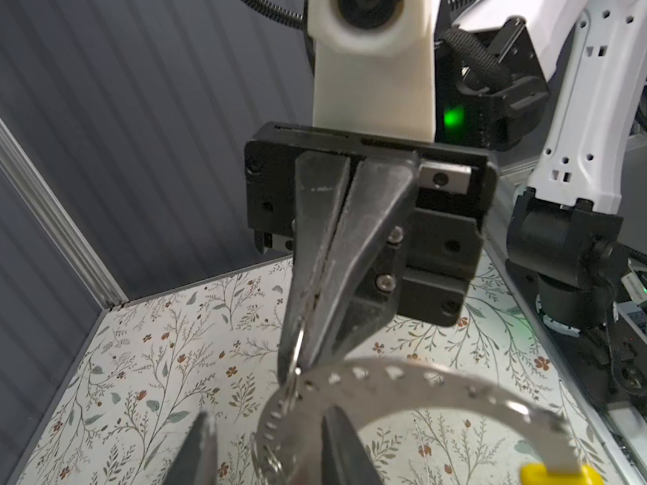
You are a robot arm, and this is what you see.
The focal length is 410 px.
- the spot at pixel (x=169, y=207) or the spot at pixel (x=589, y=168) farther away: The spot at pixel (x=169, y=207).
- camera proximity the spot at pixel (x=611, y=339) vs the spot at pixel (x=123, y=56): The spot at pixel (x=611, y=339).
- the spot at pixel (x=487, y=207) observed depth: 0.169 m.
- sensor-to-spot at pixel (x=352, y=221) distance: 0.139 m.
